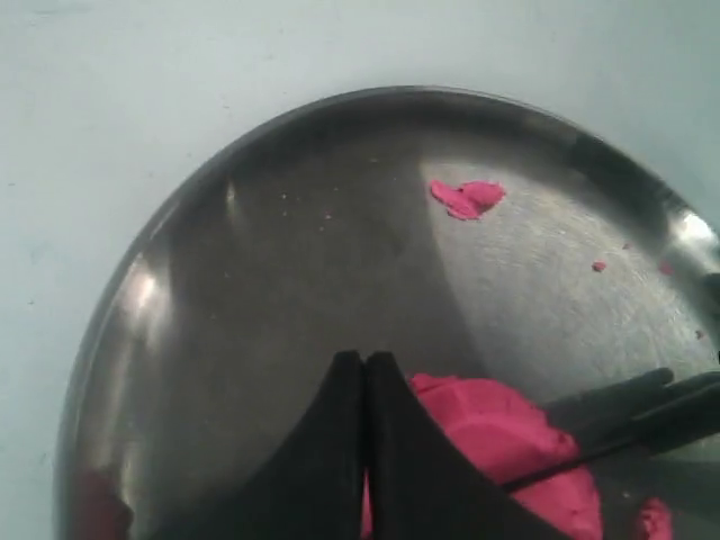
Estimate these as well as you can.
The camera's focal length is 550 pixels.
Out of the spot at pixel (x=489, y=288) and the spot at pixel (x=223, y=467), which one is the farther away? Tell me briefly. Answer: The spot at pixel (x=489, y=288) is farther.
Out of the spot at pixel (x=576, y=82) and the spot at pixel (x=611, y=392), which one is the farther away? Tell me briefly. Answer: The spot at pixel (x=576, y=82) is farther.
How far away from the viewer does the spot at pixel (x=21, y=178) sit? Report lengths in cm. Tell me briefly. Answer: Roughly 17.5cm.
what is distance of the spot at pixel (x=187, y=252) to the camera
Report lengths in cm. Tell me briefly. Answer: Estimated at 16.7cm.
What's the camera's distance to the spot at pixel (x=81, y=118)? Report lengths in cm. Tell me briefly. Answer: The camera is 19.0cm from the spot at pixel (x=81, y=118).
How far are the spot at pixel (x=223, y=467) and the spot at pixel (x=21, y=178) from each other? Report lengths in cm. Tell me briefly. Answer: It comes to 10.9cm.
